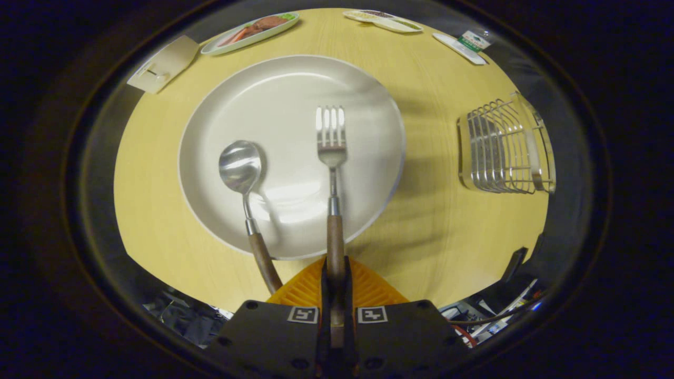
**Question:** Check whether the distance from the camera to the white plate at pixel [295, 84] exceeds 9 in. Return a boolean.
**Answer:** False

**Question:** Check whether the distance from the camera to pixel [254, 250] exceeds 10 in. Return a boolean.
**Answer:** False

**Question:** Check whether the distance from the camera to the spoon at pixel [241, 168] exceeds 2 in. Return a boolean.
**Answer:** True

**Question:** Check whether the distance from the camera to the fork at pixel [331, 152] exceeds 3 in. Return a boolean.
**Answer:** True

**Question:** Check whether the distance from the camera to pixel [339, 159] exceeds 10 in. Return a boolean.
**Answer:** False

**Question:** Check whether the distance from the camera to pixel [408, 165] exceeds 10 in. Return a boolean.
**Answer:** False

